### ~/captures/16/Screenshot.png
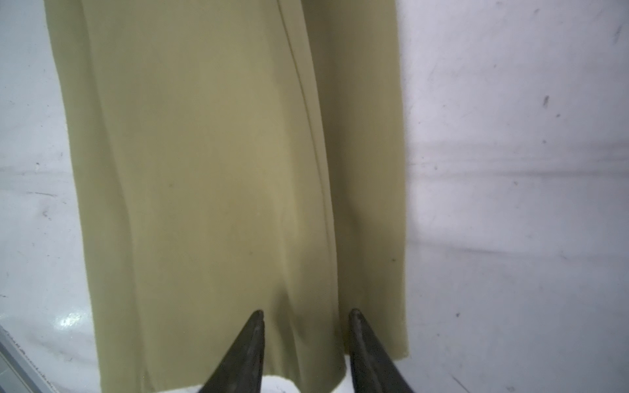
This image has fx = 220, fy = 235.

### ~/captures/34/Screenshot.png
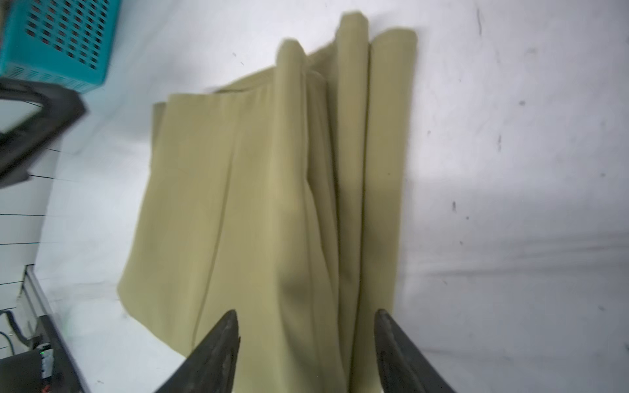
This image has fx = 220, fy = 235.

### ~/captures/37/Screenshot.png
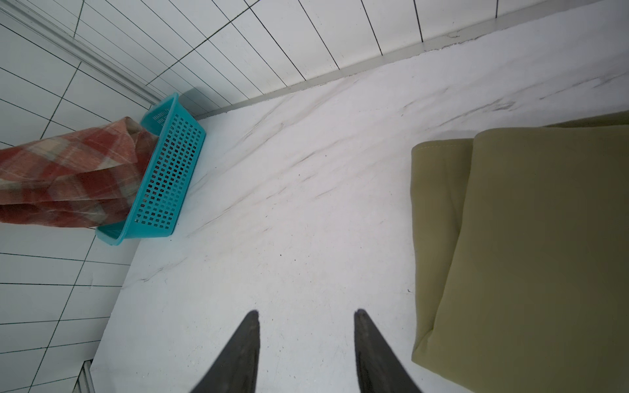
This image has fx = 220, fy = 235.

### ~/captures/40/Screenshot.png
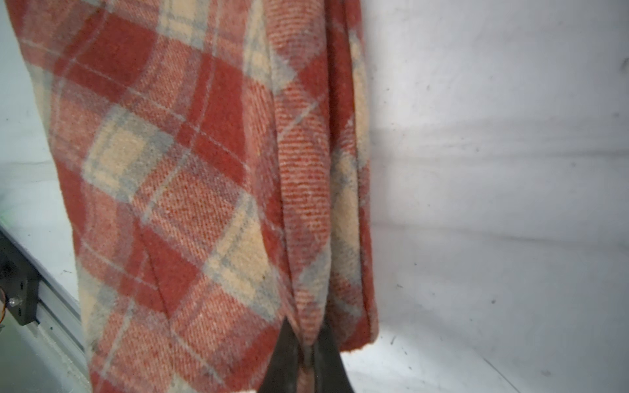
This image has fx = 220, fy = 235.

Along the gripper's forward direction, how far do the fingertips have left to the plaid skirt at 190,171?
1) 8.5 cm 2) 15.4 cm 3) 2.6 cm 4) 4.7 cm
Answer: 4
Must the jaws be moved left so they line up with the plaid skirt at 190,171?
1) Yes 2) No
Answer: 1
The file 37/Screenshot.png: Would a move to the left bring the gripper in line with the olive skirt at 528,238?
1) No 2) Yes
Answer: 1
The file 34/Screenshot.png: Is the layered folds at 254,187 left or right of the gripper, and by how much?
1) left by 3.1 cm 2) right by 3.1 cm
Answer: 1
